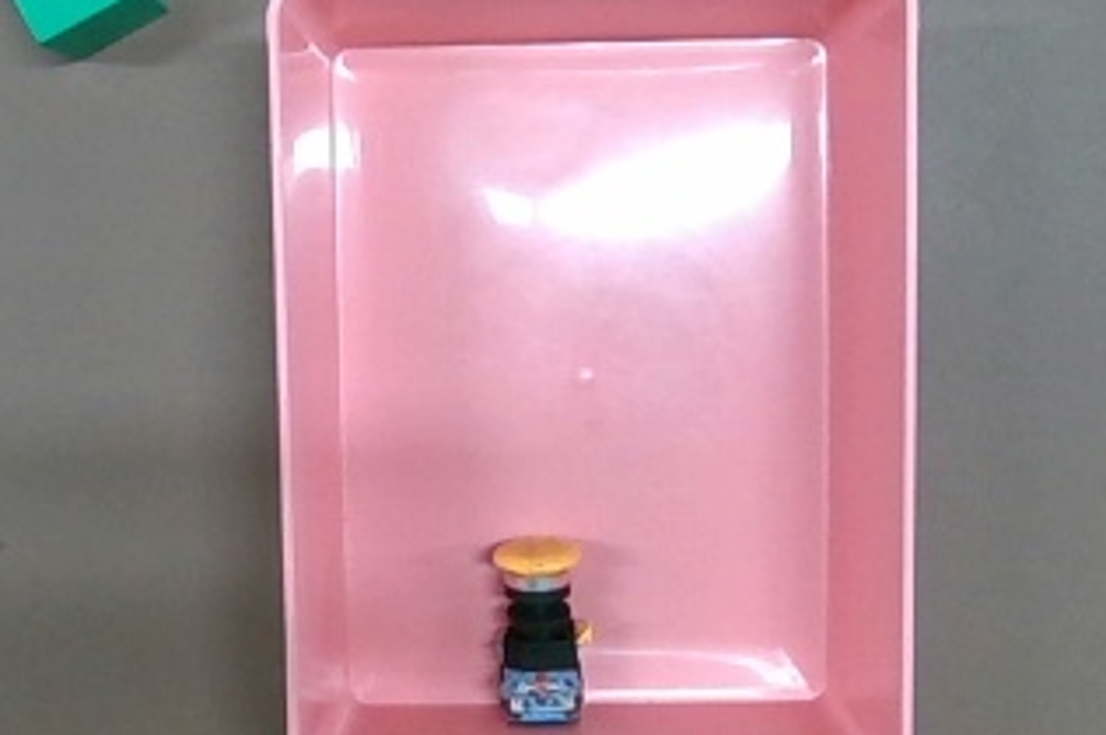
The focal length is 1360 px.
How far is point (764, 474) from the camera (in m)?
0.611
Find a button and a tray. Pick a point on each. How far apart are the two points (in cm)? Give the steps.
Button: pixel (540, 638), depth ≈ 59.6 cm
Tray: pixel (873, 369), depth ≈ 54.7 cm
Difference in the image plane ≈ 17.7 cm
Depth difference = 59.6 - 54.7 = 4.9 cm
Total distance = sqrt(difference in the image plane^2 + depth difference^2) = sqrt(17.7^2 + 4.9^2) = 18.4 cm
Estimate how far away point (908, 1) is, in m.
0.496
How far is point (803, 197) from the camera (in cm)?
59.8
